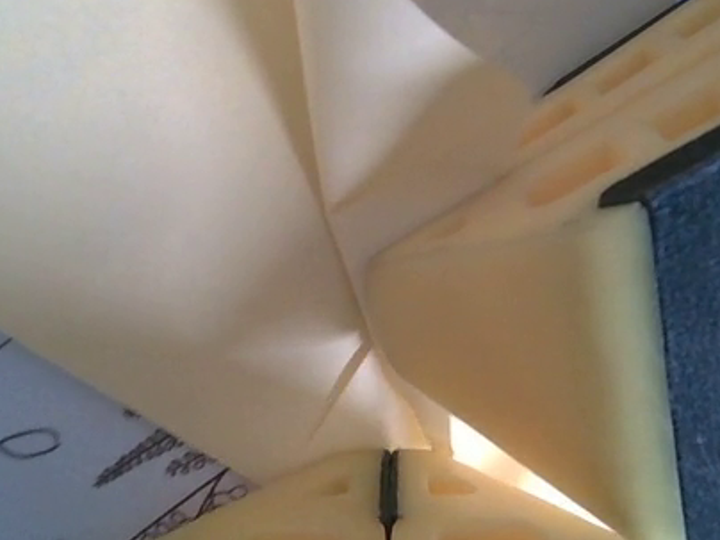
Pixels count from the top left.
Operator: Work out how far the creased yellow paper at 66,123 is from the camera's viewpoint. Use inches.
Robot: Around 2.6 inches
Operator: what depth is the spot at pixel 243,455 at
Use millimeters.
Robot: Around 85 millimeters
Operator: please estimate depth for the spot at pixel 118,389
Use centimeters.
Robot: Around 7.5 centimeters
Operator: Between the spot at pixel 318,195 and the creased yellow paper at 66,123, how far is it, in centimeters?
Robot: Around 2.9 centimeters
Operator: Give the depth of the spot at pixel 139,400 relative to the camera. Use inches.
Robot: Around 3.0 inches
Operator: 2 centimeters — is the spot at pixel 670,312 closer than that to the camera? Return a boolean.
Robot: False
